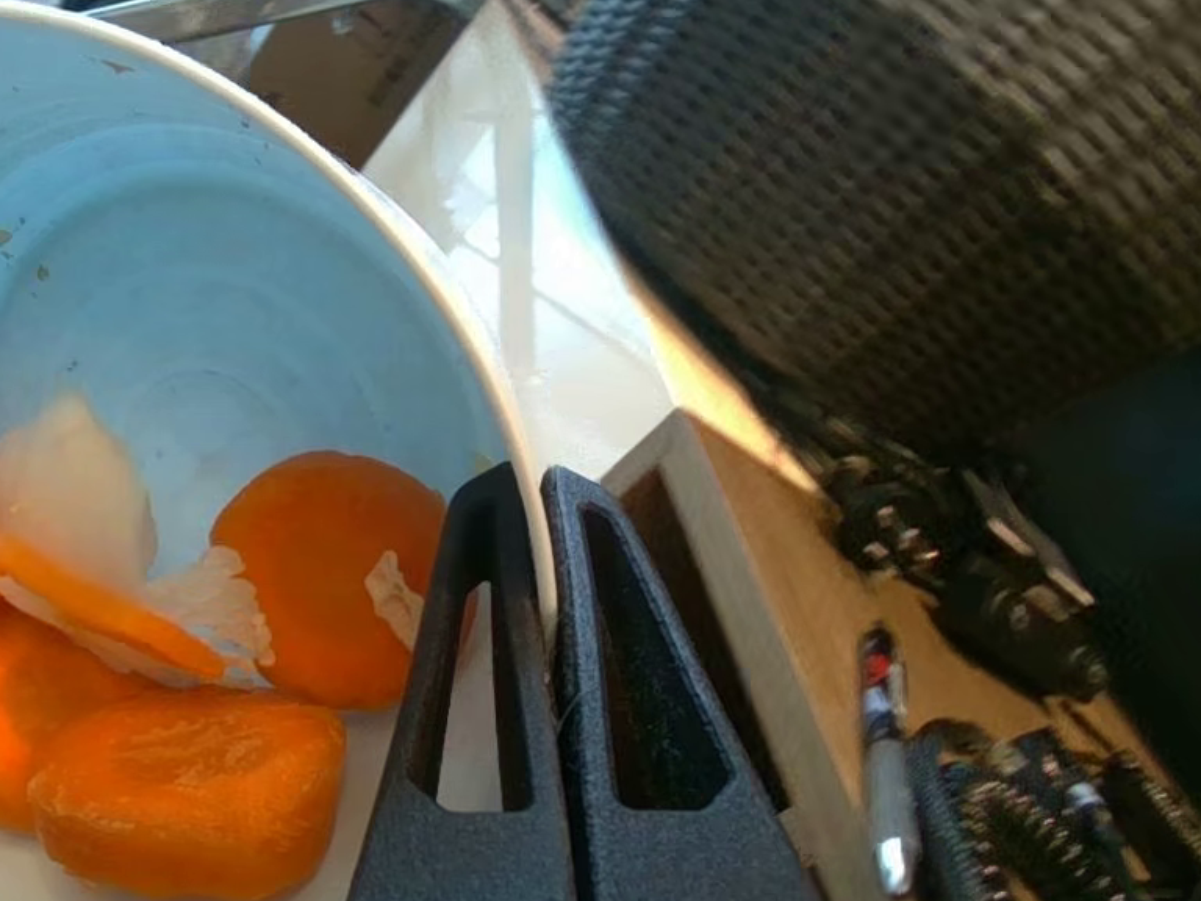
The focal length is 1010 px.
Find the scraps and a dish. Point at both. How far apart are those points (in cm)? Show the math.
Scraps: pixel (169, 781), depth ≈ 14.5 cm
Dish: pixel (75, 251), depth ≈ 15.7 cm
Difference in the image plane ≈ 8.2 cm
Depth difference = 15.7 − 14.5 = 1.2 cm
Distance = √(difference in the image plane² + depth difference²) = √(8.2² + 1.2²) = 8.3 cm
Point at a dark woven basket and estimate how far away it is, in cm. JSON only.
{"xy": [1012, 157], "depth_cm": 39.6}
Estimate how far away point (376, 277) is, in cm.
14.6
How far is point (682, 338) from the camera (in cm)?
48.2
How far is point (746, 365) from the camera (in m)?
0.499
